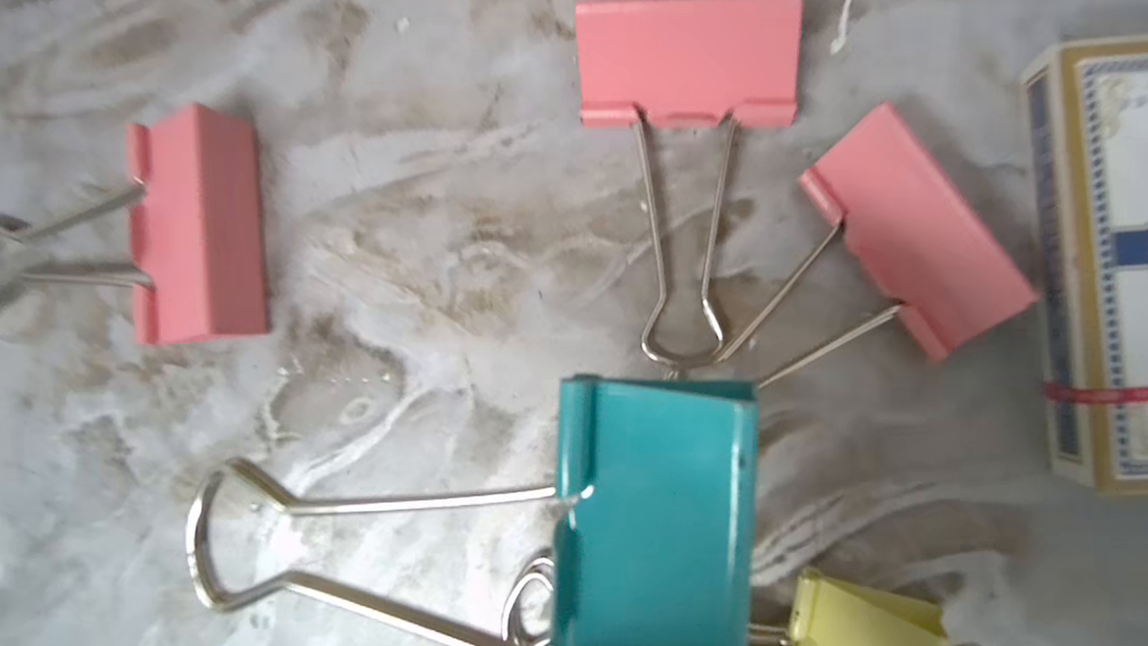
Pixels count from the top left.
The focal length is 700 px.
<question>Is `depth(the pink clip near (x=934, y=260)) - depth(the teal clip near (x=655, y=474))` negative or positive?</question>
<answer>positive</answer>
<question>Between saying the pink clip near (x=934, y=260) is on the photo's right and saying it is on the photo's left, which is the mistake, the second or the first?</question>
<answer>the second</answer>
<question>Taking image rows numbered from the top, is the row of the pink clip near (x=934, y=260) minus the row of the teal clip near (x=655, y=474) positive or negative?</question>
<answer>negative</answer>
